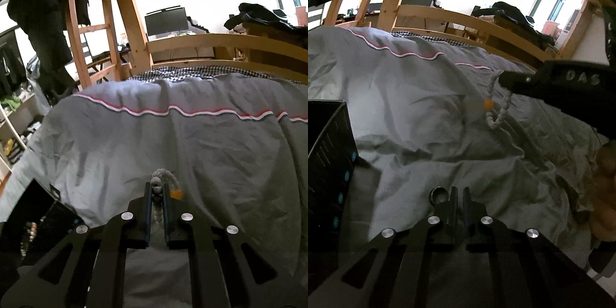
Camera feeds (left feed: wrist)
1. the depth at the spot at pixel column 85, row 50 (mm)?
1954
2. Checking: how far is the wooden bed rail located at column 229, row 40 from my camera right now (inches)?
18.0
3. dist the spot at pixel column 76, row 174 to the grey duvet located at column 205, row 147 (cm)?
24.6
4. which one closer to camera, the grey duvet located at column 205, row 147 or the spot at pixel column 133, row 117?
grey duvet located at column 205, row 147
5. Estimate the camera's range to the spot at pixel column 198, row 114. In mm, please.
287
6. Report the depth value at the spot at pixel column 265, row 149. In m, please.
0.186
